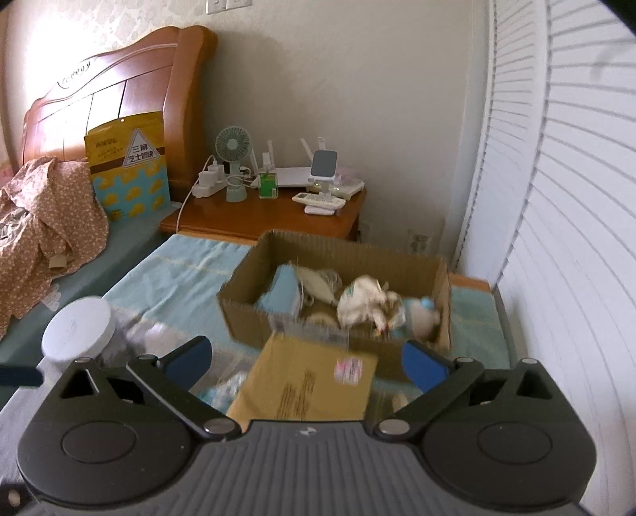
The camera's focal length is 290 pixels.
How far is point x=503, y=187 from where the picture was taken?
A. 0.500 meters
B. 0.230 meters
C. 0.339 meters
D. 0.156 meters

A.

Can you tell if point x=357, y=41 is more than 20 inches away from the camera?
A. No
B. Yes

B.

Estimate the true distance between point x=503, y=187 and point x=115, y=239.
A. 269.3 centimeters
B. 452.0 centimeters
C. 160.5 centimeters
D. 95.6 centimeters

D.

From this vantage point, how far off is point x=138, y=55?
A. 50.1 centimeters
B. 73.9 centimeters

B.

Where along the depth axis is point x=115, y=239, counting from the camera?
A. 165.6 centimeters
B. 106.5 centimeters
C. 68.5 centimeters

C.

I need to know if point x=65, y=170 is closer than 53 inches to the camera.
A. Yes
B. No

A.

